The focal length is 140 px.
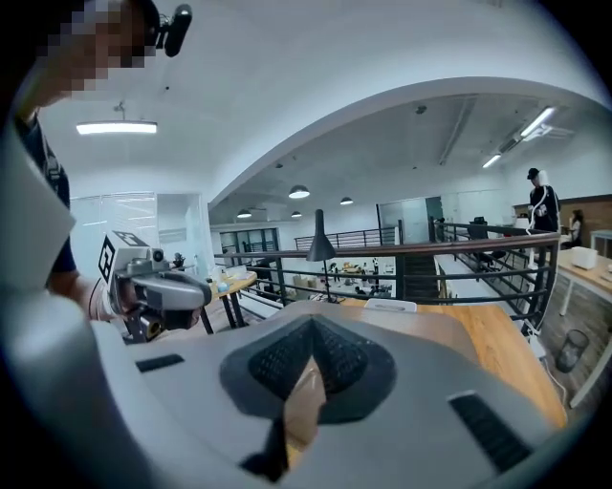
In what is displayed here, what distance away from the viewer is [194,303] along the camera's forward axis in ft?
0.414

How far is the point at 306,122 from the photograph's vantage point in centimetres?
110.5

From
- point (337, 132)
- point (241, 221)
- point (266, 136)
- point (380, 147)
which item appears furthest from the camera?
point (241, 221)

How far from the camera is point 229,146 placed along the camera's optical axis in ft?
6.583

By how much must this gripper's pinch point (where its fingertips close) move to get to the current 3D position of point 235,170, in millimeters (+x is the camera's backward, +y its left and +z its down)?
(-1815, 1184, -1180)

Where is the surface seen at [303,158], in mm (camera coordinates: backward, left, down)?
(-3923, 278, -2558)

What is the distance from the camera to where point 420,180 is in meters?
4.965

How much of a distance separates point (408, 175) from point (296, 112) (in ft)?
19.779

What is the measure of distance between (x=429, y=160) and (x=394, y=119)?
304.5cm

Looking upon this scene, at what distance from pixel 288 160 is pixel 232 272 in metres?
3.667

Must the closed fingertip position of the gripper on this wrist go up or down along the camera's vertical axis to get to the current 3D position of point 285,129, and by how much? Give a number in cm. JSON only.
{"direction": "up", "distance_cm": 125.0}

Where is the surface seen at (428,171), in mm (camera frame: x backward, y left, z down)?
(-4645, -4828, -3002)

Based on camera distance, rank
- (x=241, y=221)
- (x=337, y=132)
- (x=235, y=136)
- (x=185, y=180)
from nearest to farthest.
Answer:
1. (x=235, y=136)
2. (x=185, y=180)
3. (x=337, y=132)
4. (x=241, y=221)

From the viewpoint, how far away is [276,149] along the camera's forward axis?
141.7 cm

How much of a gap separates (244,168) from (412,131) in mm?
4155

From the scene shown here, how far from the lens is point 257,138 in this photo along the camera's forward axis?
1550 mm

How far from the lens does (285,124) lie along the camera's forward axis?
1254mm

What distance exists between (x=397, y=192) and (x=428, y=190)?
138.2 cm

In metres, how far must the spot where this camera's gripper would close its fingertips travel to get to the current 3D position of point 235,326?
2.276

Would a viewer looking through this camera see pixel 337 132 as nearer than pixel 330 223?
Yes

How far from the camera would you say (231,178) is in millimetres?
2001

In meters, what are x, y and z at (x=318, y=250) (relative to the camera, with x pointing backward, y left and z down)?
(-0.608, -0.026, 0.032)

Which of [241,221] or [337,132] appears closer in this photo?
[337,132]

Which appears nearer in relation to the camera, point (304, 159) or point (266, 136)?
point (266, 136)

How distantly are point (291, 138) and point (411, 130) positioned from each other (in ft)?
12.001

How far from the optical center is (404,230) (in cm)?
609.3

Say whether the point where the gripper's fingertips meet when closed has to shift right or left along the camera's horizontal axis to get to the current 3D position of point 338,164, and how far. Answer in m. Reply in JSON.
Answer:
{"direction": "right", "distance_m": 0.871}
